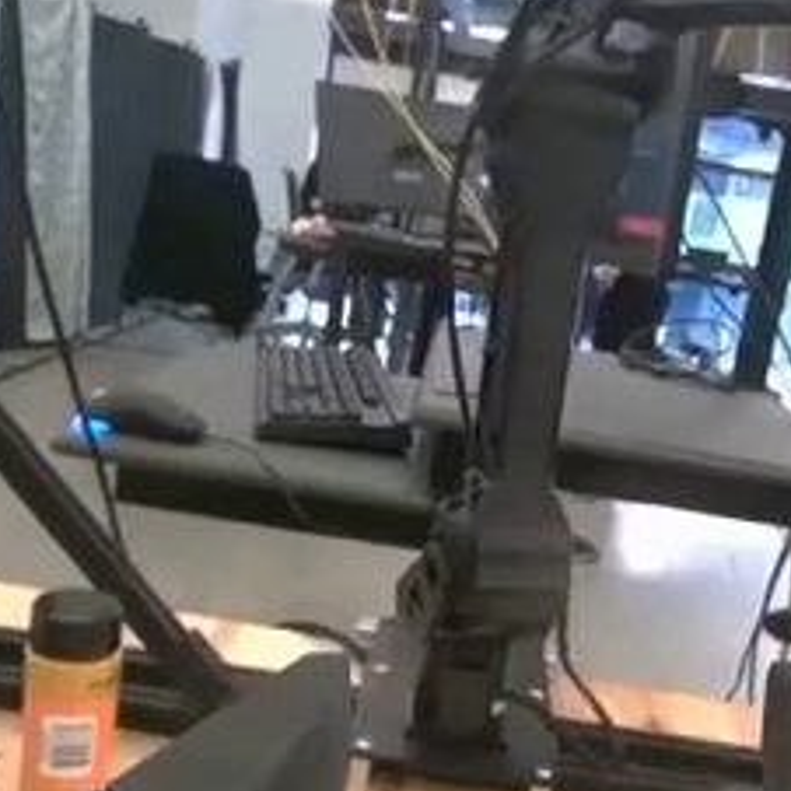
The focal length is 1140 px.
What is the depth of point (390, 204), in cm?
367.5
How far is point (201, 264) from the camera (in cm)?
477.5
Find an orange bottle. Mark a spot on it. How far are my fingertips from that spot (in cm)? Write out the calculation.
Where the fingertips would meet: pixel (586, 698), depth ≈ 10.9 cm
Orange bottle: pixel (75, 642), depth ≈ 56.2 cm
Ahead = object depth − fingertip depth = 56.2 − 10.9 = 45.3 cm
Right of the fingertips ≈ -20.9 cm
Down from the fingertips ≈ 5.0 cm
Total distance = √(ahead² + right² + down²) = √(45.3² + (-20.9)² + 5.0²) = 50.1 cm
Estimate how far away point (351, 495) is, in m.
1.035
